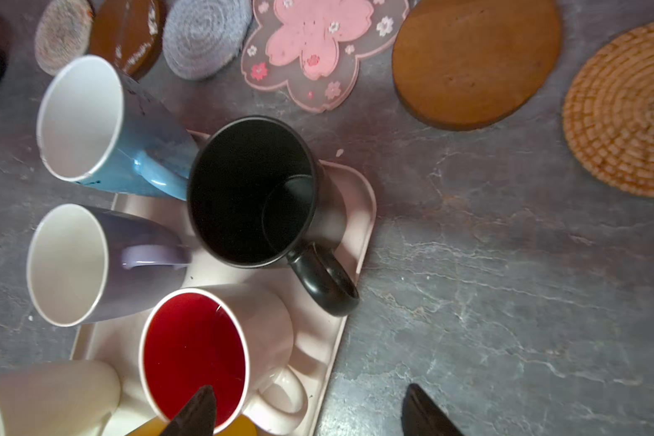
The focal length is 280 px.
**Which way should a virtual pan shift the view, right or left, so that the round brown wooden coaster located at 477,51 drifts toward the edge?
a. left b. right**
a

**Assuming x increases rightward, does the wicker coaster located at 635,113 have a larger x-coordinate than the image's centre pixel?
a. no b. yes**
b

